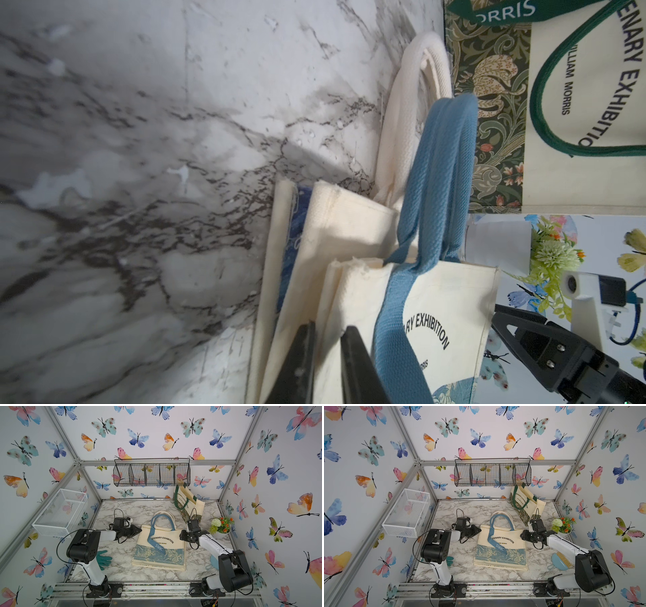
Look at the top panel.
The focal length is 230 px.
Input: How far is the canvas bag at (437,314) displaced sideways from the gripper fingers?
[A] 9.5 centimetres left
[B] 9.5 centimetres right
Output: [B]
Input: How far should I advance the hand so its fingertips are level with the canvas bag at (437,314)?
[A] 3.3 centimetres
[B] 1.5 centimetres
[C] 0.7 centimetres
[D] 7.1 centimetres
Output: [D]
